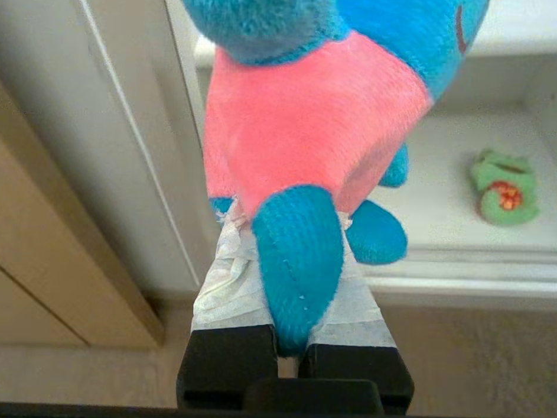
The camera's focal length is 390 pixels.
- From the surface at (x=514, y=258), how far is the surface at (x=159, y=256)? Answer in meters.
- 0.715 meters
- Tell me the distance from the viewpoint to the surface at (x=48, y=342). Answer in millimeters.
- 766 millimeters
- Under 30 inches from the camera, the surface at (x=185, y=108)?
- yes
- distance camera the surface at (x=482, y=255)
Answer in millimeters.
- 834 millimeters
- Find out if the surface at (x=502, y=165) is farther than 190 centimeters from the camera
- no
